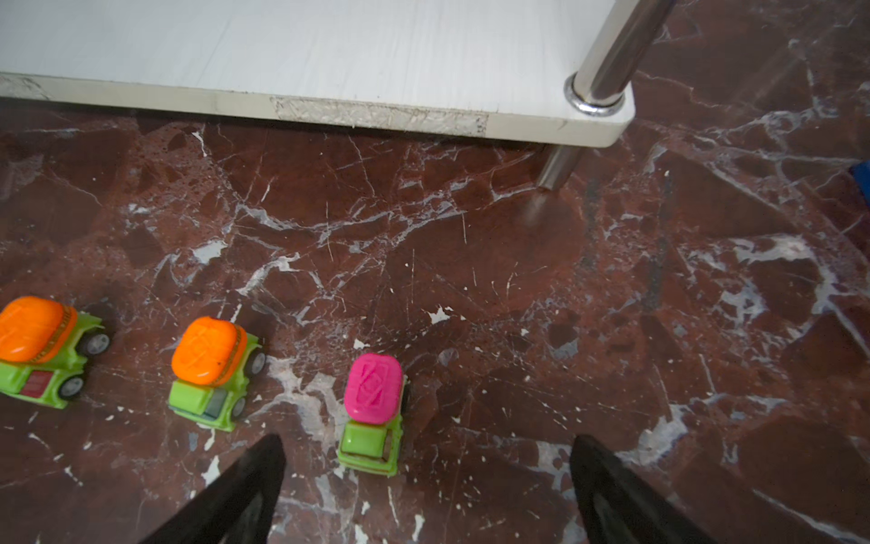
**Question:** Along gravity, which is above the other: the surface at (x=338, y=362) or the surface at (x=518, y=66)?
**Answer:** The surface at (x=518, y=66)

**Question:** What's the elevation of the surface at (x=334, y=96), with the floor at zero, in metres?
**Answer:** Approximately 0.066 meters

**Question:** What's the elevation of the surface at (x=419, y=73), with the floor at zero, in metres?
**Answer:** Approximately 0.066 meters

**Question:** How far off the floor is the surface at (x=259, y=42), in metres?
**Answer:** Approximately 0.066 meters

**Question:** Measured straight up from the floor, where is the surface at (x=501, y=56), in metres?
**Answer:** Approximately 0.066 meters

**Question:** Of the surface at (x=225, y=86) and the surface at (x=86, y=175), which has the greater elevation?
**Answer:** The surface at (x=225, y=86)

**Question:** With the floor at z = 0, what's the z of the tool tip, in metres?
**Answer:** Approximately 0.077 meters

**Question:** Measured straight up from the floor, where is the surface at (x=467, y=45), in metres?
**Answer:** Approximately 0.066 meters

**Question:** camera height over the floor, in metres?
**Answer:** Approximately 0.183 meters

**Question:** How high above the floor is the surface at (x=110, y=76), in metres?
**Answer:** Approximately 0.066 meters

